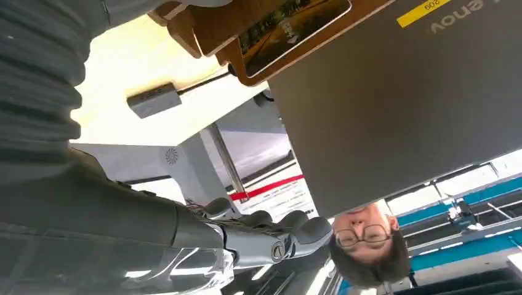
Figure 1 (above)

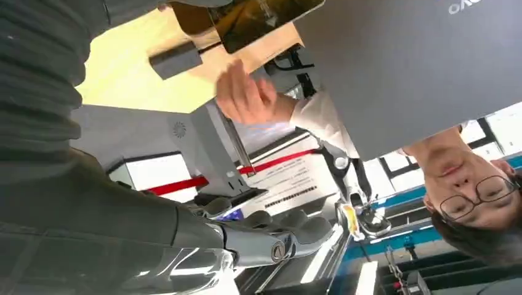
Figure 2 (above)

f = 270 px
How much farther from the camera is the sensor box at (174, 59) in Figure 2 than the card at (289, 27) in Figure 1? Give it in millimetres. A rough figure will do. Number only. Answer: 251
